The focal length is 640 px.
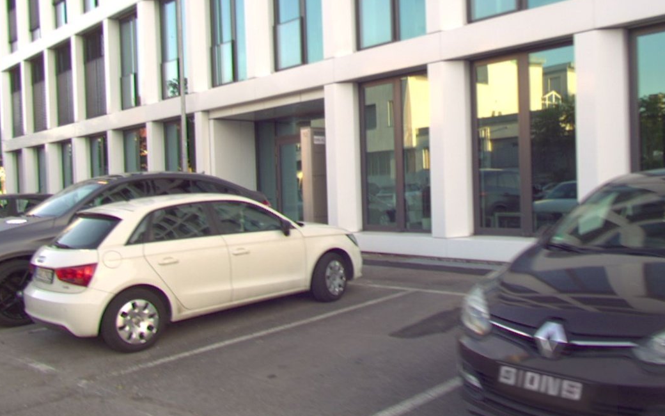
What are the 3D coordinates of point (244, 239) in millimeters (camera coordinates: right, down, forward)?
(-943, 332, 7018)

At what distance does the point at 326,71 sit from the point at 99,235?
7300 millimetres

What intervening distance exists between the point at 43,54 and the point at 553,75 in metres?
42.6

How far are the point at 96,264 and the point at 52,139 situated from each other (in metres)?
20.0

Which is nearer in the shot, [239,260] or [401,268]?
[239,260]

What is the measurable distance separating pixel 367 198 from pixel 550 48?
4.59 metres

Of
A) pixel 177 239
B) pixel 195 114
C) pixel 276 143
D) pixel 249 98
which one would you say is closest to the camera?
pixel 177 239

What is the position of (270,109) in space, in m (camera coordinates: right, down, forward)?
(-1.38, -2.17, 14.50)

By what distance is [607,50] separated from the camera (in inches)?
333

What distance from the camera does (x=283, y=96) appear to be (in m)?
13.8

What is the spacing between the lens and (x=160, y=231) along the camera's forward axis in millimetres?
6654

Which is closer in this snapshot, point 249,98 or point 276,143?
point 249,98

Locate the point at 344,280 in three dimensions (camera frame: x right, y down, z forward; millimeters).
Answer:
(168, 877, 7995)

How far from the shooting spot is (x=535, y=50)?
964 centimetres

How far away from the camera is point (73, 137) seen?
892 inches

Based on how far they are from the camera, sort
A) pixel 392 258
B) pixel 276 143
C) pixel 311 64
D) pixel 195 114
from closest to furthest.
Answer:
pixel 392 258 → pixel 311 64 → pixel 195 114 → pixel 276 143

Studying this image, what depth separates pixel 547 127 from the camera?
27.5 meters

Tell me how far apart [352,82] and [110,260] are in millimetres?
7302

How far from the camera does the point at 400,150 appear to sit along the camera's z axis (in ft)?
38.7

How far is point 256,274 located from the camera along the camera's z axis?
7.04 meters

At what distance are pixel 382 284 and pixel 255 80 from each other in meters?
7.14

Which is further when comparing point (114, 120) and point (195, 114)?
point (114, 120)

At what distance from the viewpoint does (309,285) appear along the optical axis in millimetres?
7541
